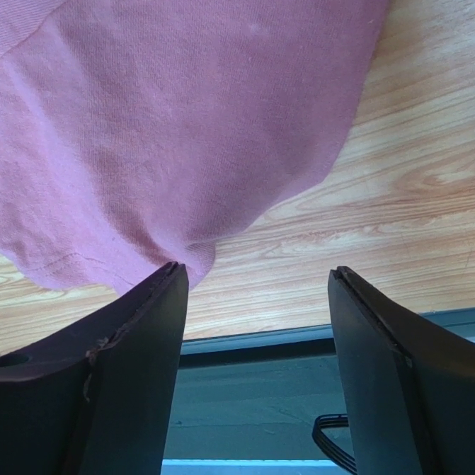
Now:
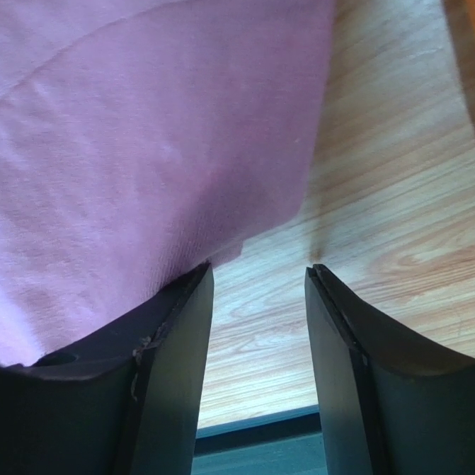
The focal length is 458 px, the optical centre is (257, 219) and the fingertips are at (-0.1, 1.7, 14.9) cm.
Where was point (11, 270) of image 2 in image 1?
[91, 131]
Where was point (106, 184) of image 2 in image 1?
[187, 59]
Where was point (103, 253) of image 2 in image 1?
[171, 126]
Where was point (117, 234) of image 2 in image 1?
[189, 107]
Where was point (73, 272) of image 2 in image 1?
[141, 142]
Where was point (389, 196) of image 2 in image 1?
[426, 111]
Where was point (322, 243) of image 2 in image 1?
[358, 151]
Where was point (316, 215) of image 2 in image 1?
[358, 122]
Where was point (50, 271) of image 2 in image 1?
[121, 139]
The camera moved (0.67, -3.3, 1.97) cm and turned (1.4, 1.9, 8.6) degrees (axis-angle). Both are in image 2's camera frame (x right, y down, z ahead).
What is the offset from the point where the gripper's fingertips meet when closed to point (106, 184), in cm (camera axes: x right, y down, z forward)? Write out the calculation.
In image 1: (187, 59)
Lens distortion: small
With the camera's turn undone = (187, 59) rotated by (-1.4, -1.9, -8.6) degrees = (150, 84)
Parallax in y = 84 - 184 = -100 px
Pixels from centre = 84 - 219 = -135 px
Depth = (focal length * move down - pixels from centre * move ahead) / parallax = (458 * (-3.3) - (-135) * 1.97) / (-100) = (-1511.4 - (-265.95)) / (-100) = -1245.45 / (-100) = 12.5 cm
Right of the camera = (x - centre x) * depth / focal length = (106 - 257) * 12.5 / 458 = -4.1 cm
Down from the camera = (y - centre y) * depth / focal length = (184 - 219) * 12.5 / 458 = -1.0 cm
Offset = (right, down, depth) - fingertips = (-4.1, -1.0, 12.5) - (-0.1, 1.7, 14.9) = (-4.0, -2.7, -2.4) cm
Would the fingertips close on that exact spot? no
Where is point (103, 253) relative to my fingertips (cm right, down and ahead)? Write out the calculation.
In image 1: (171, 126)
Lens distortion: small
With the camera's turn undone = (171, 126) rotated by (-1.4, -1.9, -8.6) degrees = (143, 152)
Parallax in y = 152 - 253 = -101 px
Pixels from centre = 152 - 219 = -67 px
Depth = (focal length * move down - pixels from centre * move ahead) / parallax = (458 * (-3.3) - (-67) * 1.97) / (-101) = (-1511.4 - (-131.99)) / (-101) = -1379.41 / (-101) = 13.7 cm
Right of the camera = (x - centre x) * depth / focal length = (103 - 257) * 13.7 / 458 = -4.6 cm
Down from the camera = (y - centre y) * depth / focal length = (253 - 219) * 13.7 / 458 = 1.0 cm
Offset = (right, down, depth) - fingertips = (-4.6, 1.0, 13.7) - (-0.1, 1.7, 14.9) = (-4.5, -0.7, -1.2) cm
Would the fingertips close on that exact spot? maybe
